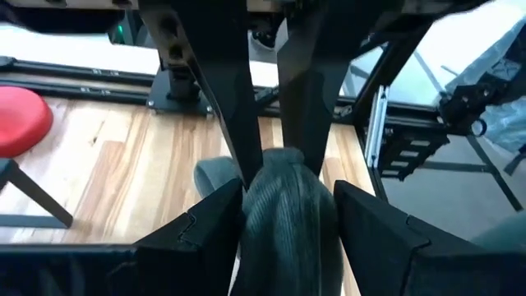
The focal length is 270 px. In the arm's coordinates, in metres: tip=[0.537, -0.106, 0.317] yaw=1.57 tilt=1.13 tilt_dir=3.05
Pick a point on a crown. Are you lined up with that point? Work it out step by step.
Crown: at (283, 226)
Where the gripper would land if lowered vertically: (289, 196)
Gap right in the image ~ -0.007 m
Gap up in the image ~ -0.021 m
Image right, in the arm's axes = (cos(yaw), sin(yaw)) = (cos(1.57), sin(1.57)) = (0.001, 1.000)
Image up, in the arm's axes = (-sin(yaw), cos(yaw)) = (-1.000, 0.001)
Move = gap right * image right + gap up * image up = -0.007 * (0.001, 1.000) + (-0.021) * (-1.000, 0.001) = (0.021, -0.007) m
New position = tip + move = (0.537, -0.106) + (0.021, -0.007) = (0.558, -0.113) m
Distance to move = sqrt(0.021**2 + (-0.007)**2) = 0.022 m
Lined up (within 0.02 m)? 0.022 >= 0.02, so no
